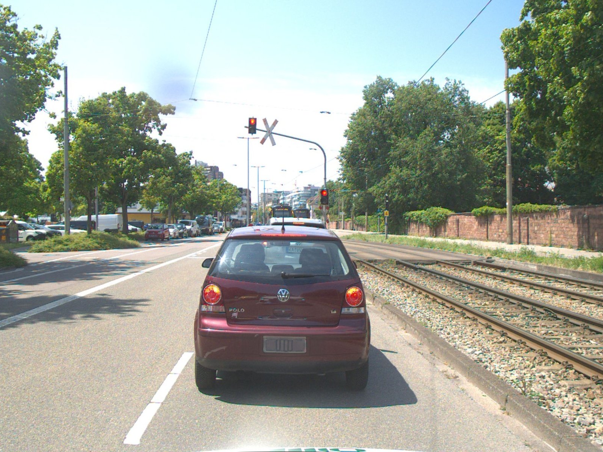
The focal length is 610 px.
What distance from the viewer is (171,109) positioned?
51806mm

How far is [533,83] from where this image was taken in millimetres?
26749

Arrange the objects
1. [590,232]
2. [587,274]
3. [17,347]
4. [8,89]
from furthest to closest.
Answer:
[590,232] → [8,89] → [587,274] → [17,347]

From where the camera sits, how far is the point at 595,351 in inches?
307

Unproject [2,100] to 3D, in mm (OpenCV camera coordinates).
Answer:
(-10260, -4106, 20582)

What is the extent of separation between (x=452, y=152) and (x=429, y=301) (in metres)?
58.7

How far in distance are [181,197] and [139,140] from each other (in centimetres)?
2306

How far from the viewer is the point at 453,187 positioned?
69496 mm

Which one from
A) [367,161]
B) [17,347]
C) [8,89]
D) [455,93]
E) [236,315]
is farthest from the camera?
[367,161]

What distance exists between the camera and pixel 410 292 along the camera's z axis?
46.0ft

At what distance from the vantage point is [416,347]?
25.8 feet

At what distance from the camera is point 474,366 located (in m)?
6.26

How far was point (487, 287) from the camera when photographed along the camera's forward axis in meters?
14.3

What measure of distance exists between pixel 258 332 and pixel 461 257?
21.1 m

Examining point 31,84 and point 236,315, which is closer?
point 236,315

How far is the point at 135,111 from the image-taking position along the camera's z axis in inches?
2037

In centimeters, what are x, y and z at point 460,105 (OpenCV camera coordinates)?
(1820, -1322, 7024)

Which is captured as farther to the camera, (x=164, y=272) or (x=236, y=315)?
(x=164, y=272)

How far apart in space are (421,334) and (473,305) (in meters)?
3.85

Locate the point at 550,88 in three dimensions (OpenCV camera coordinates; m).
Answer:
(9.25, -4.87, 22.84)

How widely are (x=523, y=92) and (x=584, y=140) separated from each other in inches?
154

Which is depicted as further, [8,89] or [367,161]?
[367,161]

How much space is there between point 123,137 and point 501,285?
128 feet
